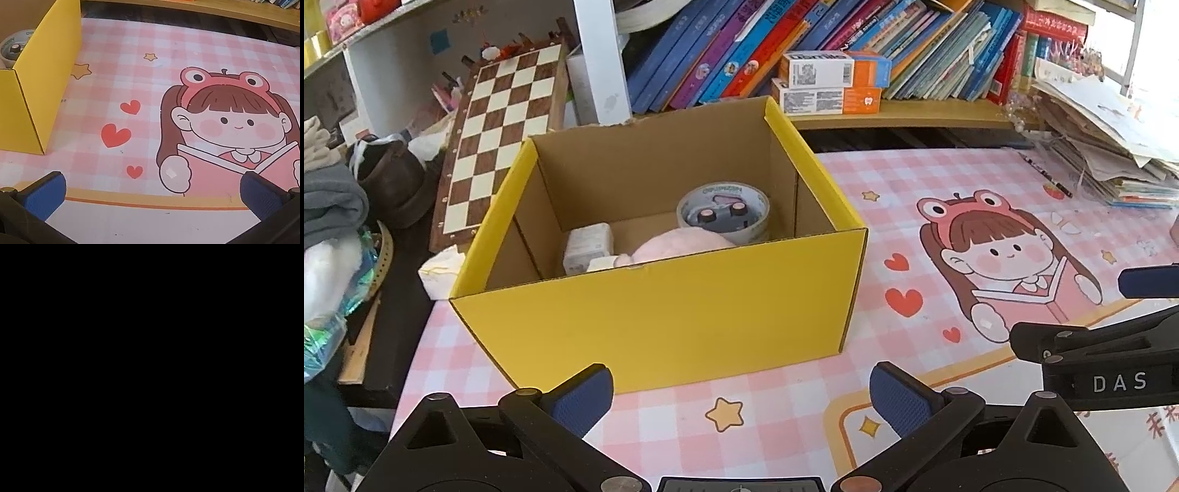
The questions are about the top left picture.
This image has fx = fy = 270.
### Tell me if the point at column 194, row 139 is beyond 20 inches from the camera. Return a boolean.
false

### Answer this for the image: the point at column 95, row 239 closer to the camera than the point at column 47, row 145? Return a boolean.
true

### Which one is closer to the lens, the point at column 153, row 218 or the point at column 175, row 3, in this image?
the point at column 153, row 218

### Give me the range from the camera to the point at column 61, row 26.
12 inches

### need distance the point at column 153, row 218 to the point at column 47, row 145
5 inches

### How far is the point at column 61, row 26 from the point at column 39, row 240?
11 inches

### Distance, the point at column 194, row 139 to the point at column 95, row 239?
6 inches

